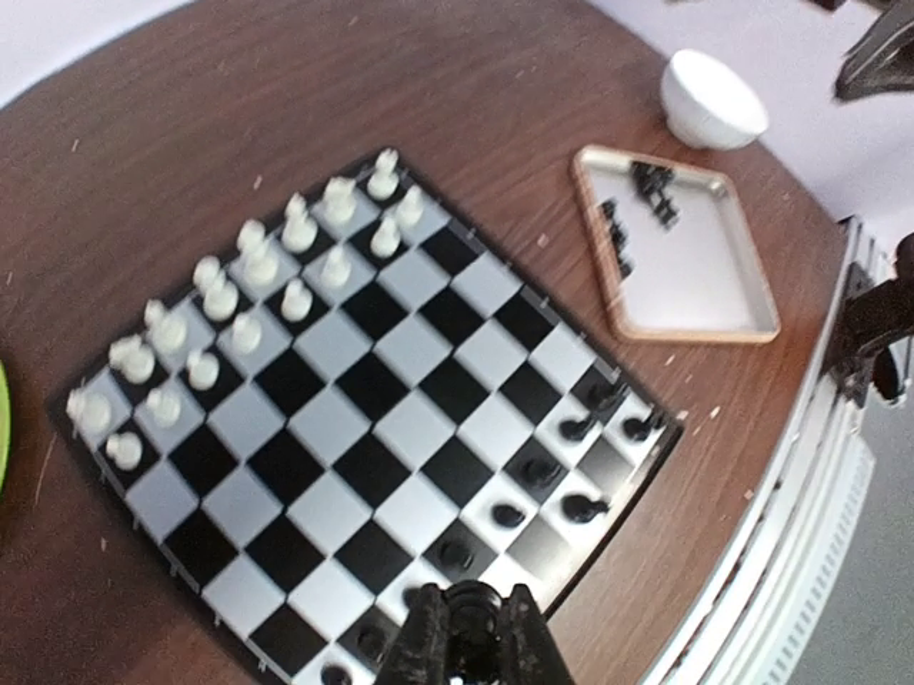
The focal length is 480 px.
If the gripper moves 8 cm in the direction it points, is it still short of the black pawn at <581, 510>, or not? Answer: yep
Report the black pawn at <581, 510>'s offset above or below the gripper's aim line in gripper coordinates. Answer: 9.5 cm down
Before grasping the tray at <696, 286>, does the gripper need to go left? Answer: nope
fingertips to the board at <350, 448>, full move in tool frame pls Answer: 6.4 cm left, 5.5 cm down, 13.5 cm forward
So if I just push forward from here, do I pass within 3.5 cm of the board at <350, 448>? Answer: nope
